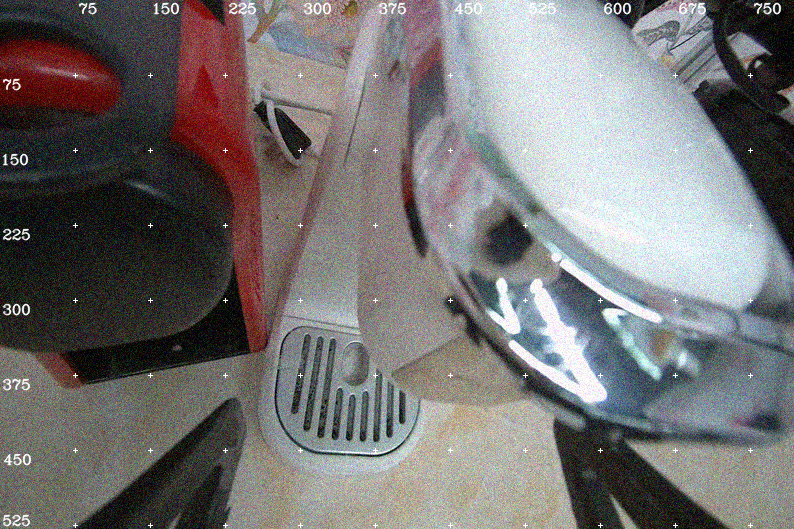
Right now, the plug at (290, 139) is 28.5 centimetres from the gripper tips.
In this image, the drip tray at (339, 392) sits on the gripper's left.
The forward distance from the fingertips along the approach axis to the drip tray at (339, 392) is 8.6 centimetres.
